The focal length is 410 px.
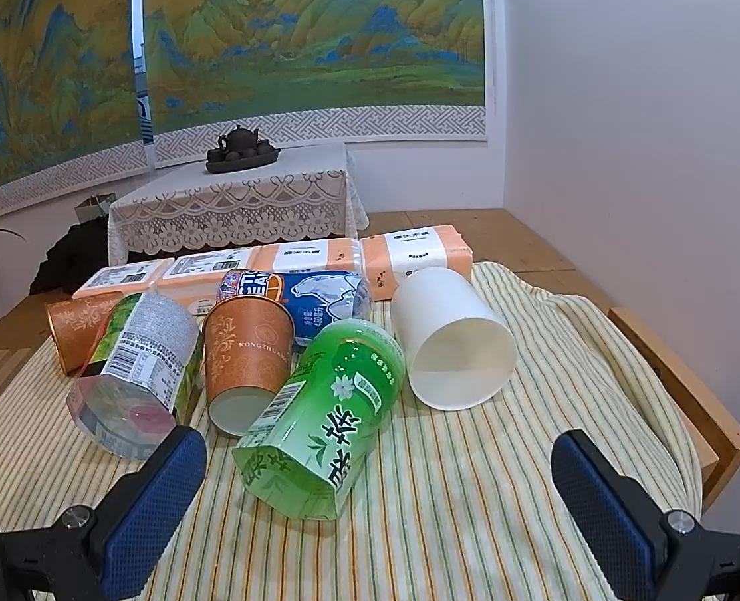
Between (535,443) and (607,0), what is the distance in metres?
1.156

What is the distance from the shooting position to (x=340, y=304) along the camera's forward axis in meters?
0.307

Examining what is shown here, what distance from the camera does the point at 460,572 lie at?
0.168 m

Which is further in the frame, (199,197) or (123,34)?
(123,34)

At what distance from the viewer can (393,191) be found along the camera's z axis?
1.748m

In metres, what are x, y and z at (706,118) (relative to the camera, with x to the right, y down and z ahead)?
(0.667, -0.371, 0.550)

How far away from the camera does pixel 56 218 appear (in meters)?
1.595

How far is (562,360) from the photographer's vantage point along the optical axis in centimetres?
31.1

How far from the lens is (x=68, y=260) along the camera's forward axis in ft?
4.014

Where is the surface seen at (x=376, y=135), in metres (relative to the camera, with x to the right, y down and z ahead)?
(0.026, -0.692, 1.631)

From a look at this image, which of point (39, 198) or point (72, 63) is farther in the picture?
point (39, 198)

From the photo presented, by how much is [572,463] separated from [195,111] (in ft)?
6.032

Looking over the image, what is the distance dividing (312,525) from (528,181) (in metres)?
1.578

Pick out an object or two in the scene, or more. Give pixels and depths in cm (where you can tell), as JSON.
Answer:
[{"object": "green bottle", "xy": [324, 417], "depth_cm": 19.7}, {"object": "orange cup", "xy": [245, 360], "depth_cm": 24.6}, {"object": "white cup", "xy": [451, 344]}]

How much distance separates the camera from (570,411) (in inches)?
10.21

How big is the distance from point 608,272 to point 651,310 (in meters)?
0.212

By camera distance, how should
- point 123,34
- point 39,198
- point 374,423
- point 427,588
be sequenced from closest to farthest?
point 427,588
point 374,423
point 123,34
point 39,198

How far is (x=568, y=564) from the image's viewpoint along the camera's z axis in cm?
15.8
